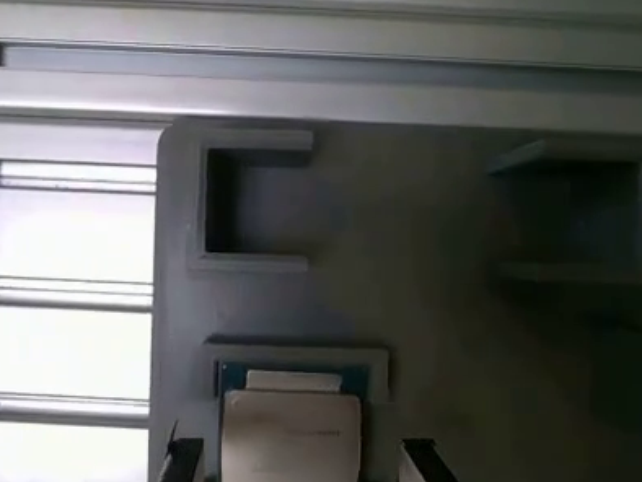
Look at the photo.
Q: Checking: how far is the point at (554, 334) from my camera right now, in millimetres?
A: 218 millimetres
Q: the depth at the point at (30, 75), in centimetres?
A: 20.8 centimetres
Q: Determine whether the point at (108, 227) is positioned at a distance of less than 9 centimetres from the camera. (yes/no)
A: No
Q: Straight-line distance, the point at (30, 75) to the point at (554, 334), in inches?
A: 7.6 inches
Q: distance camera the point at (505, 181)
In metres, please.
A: 0.217 metres
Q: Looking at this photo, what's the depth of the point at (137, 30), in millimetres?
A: 212 millimetres
